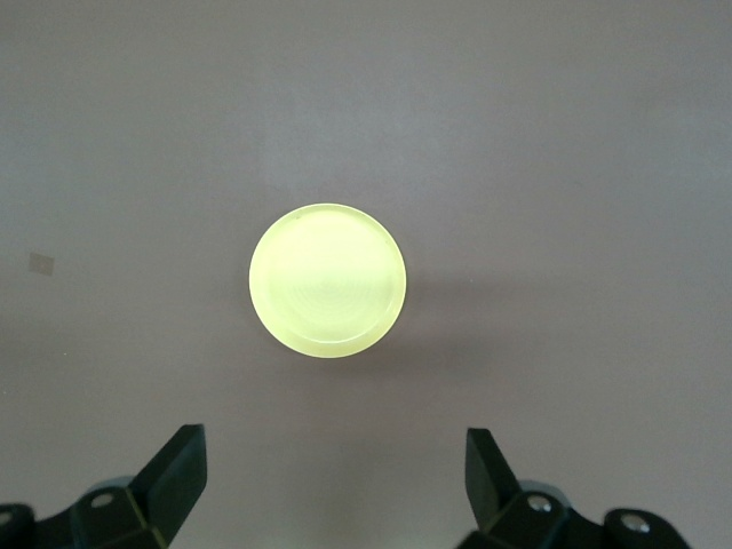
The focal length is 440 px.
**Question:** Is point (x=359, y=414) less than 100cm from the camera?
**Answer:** Yes

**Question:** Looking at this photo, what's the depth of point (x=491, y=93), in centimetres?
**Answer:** It's roughly 50.7cm from the lens.

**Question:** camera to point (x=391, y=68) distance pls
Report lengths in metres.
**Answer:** The depth is 0.503m.

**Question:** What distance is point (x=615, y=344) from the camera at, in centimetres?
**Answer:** Looks like 54.8cm.

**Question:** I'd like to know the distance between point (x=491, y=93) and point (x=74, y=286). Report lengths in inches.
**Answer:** Best guess: 21.8in.

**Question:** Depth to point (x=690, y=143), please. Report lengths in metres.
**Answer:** 0.513m or so.

